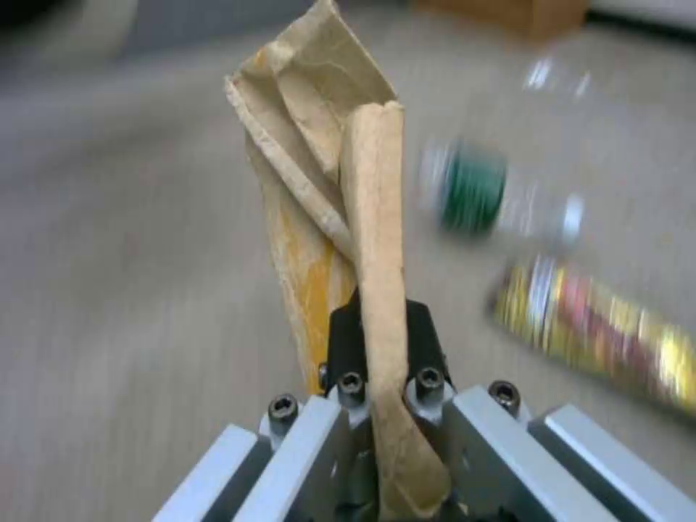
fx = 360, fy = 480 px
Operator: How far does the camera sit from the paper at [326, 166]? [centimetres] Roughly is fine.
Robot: approx. 14 centimetres
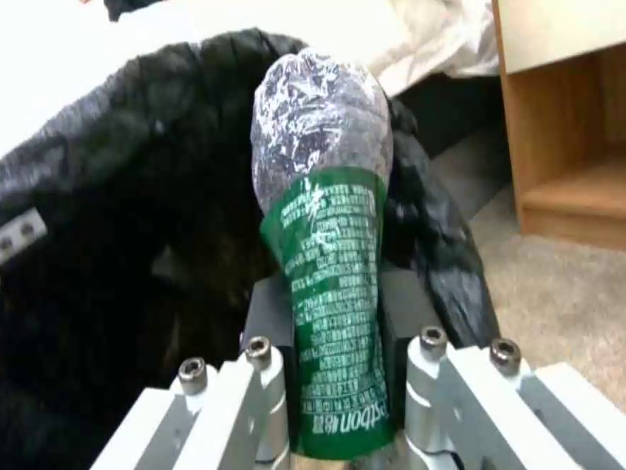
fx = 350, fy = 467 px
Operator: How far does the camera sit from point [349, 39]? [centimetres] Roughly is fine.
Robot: approx. 60 centimetres
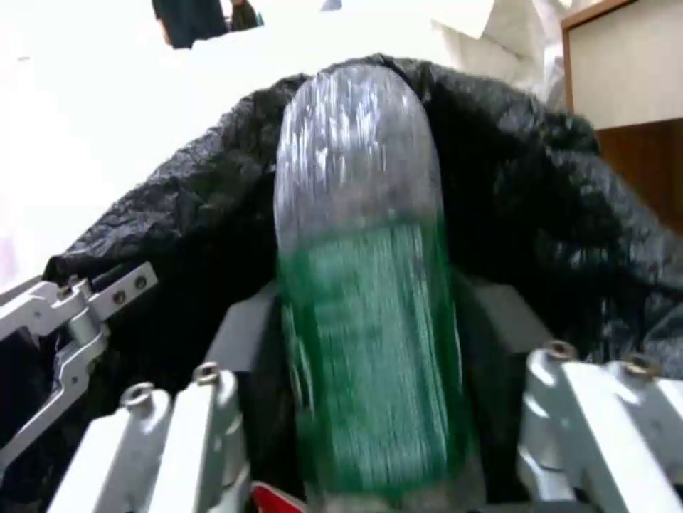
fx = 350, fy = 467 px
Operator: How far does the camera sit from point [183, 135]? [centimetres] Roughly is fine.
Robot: approx. 51 centimetres
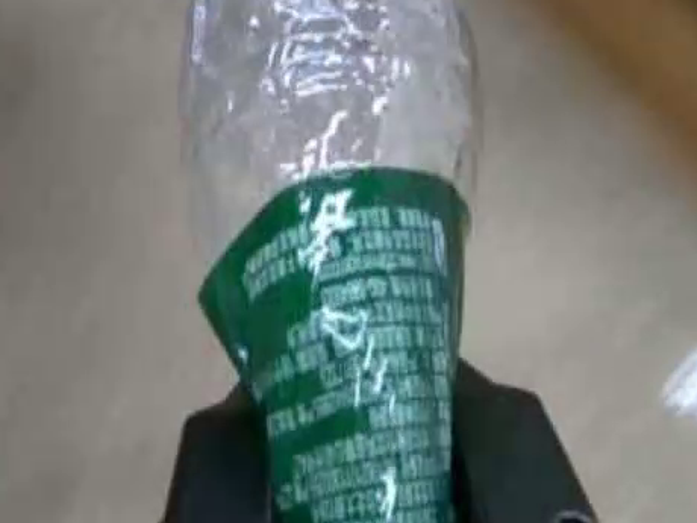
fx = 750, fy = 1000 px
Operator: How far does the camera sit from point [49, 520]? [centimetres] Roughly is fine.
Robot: approx. 29 centimetres
